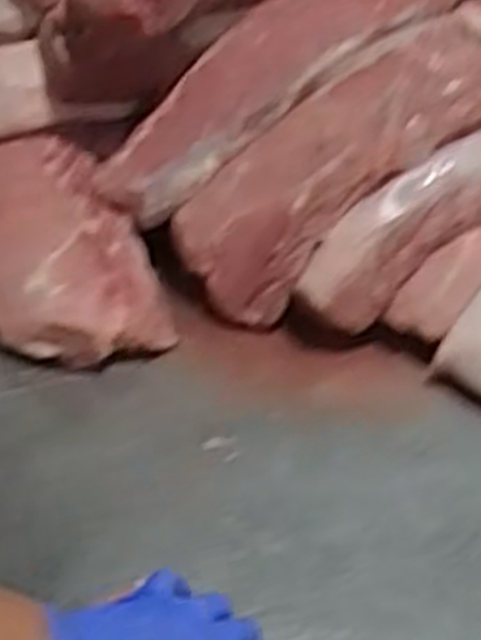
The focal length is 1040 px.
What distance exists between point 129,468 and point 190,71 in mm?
384

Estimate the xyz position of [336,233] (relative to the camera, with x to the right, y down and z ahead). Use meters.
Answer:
(0.082, -0.073, 0.880)

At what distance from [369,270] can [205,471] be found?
22.0cm

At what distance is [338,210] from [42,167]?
294mm

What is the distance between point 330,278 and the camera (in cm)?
86.7

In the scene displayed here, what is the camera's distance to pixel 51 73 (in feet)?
3.306

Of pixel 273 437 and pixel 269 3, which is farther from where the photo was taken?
pixel 269 3

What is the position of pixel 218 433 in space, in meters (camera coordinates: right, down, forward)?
(-0.017, 0.087, 0.817)

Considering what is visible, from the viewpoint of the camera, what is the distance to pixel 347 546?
742 mm

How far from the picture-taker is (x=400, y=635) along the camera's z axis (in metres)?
0.693

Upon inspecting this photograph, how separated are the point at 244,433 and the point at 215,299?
0.136 m

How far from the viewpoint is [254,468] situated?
0.791 metres

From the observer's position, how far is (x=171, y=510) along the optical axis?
0.750 metres

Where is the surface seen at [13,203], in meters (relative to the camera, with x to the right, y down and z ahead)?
(-0.206, -0.106, 0.941)

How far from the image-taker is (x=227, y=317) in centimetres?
90.7

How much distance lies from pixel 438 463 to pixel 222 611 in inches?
9.83

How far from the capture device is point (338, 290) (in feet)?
2.849

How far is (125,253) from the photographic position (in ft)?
2.955

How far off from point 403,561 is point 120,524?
0.196m

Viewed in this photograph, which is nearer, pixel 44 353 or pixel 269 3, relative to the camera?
pixel 44 353

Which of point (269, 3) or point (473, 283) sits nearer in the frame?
point (473, 283)
